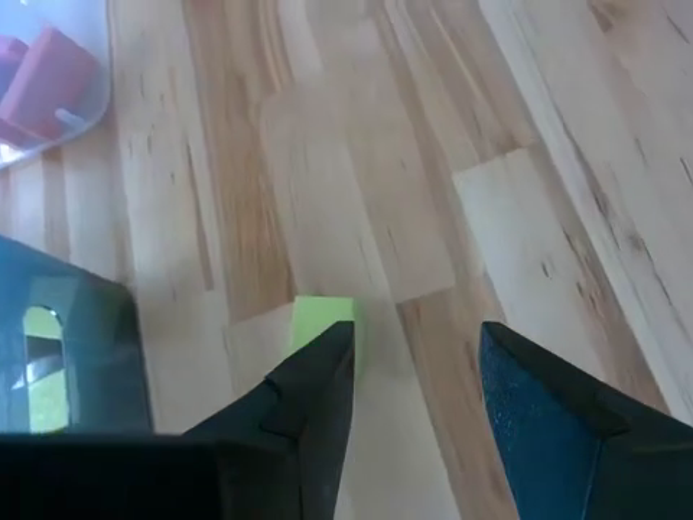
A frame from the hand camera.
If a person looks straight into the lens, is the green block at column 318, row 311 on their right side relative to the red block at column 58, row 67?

no

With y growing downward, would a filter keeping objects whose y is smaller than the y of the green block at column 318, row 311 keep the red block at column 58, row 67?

yes

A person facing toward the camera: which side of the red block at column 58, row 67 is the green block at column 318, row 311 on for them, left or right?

left

